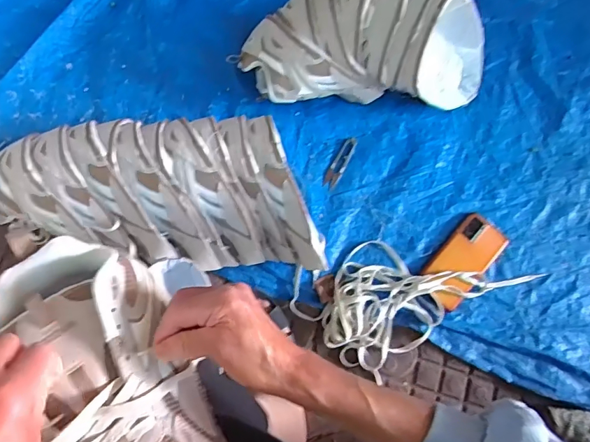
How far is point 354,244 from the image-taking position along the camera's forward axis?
761 millimetres

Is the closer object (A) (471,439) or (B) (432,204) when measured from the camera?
(A) (471,439)

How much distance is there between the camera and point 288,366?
31.7 centimetres

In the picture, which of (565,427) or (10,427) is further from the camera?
(565,427)

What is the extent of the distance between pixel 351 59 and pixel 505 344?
508 millimetres

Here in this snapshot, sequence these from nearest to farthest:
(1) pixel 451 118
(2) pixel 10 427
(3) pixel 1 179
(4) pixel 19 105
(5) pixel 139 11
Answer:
(2) pixel 10 427, (3) pixel 1 179, (4) pixel 19 105, (5) pixel 139 11, (1) pixel 451 118

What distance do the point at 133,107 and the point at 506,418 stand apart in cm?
66.3

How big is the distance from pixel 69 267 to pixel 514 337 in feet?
2.289

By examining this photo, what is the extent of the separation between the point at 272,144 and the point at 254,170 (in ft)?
0.141

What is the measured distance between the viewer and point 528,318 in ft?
2.609

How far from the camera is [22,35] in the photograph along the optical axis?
0.711 metres

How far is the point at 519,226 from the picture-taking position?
0.821 meters

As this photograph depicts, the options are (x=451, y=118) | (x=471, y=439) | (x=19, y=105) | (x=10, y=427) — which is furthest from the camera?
(x=451, y=118)

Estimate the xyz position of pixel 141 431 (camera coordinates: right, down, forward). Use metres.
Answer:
(-0.107, 0.146, 0.300)

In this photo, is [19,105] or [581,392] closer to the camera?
[19,105]

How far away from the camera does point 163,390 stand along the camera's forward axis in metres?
0.323

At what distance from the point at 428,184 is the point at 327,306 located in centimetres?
27.7

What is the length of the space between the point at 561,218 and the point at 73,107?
2.798ft

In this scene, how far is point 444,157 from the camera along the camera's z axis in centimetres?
82.2

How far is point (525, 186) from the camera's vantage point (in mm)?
838

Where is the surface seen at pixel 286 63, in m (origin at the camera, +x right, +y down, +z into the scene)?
(-0.017, -0.241, 0.683)

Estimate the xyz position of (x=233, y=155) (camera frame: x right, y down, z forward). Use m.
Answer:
(-0.085, -0.088, 0.590)

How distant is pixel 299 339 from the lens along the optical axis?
27.91 inches
